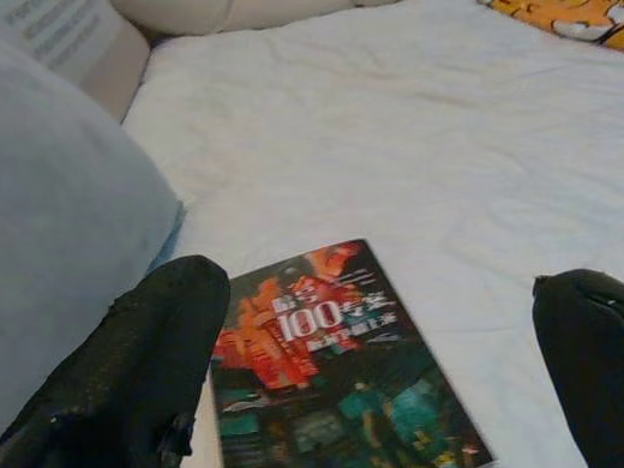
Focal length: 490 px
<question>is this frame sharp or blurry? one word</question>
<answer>Blurry</answer>
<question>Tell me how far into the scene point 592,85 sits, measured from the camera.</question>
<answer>64.1 centimetres</answer>
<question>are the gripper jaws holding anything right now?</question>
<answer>No, nothing between them</answer>
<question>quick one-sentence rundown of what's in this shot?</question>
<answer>A dark book with red and teal cover art lies on a white fabric surface between two black gripper fingers, with grey and pale cushion-like items on the left and an orange patterned item at top right.</answer>
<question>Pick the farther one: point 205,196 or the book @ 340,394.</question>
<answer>point 205,196</answer>
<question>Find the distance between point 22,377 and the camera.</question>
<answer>24.7 centimetres</answer>
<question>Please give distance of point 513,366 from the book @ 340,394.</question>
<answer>11.8 centimetres</answer>
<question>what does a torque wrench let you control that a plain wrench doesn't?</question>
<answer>How tightly a fastener is turned</answer>
